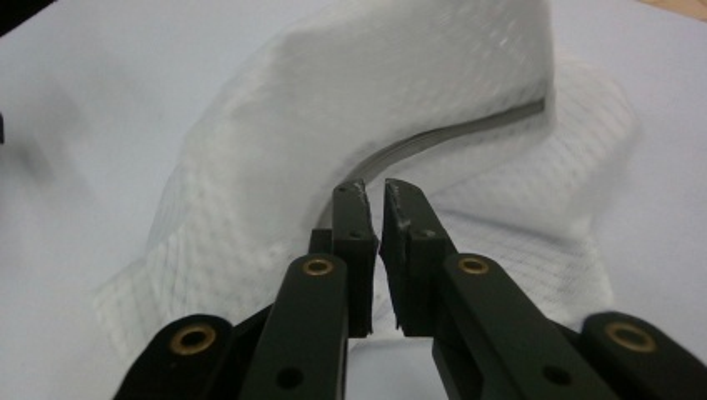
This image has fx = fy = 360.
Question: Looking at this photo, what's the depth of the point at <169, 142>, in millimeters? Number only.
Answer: 245

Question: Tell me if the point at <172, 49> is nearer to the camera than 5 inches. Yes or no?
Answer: no

